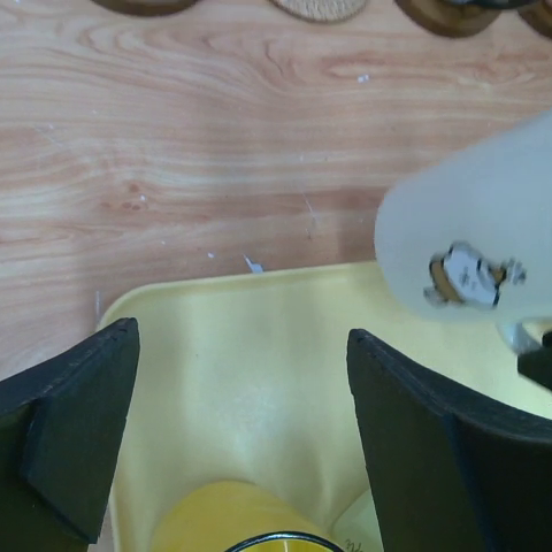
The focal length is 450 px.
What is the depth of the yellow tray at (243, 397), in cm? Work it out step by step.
True size ≈ 14.2 cm
Edge pixels: (321, 268), (347, 506)
Size in the image = sqrt((347 - 321)^2 + (506 - 268)^2) = 239 px
Depth = focal length * true size / size in the image = 450 * 14.2 / 239 = 26.7 cm
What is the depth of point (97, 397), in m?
0.110
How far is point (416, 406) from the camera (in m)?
0.090
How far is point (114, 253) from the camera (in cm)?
25.0
